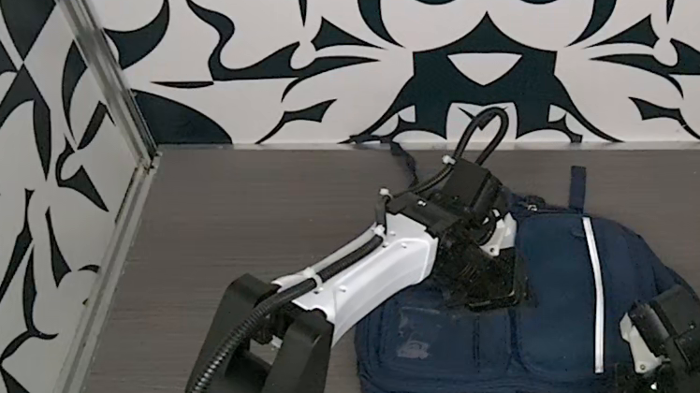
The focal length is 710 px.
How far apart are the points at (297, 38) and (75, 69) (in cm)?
33.7
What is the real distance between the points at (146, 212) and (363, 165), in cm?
37.3
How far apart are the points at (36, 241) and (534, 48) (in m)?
0.788
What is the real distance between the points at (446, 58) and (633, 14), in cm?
30.0
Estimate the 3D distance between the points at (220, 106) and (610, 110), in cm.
67.8
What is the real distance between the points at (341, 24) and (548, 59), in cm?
34.0
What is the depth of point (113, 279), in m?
1.109
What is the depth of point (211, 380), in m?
0.466
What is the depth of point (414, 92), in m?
1.197
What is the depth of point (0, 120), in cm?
90.0
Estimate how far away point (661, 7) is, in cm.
109.2
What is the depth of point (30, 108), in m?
0.967
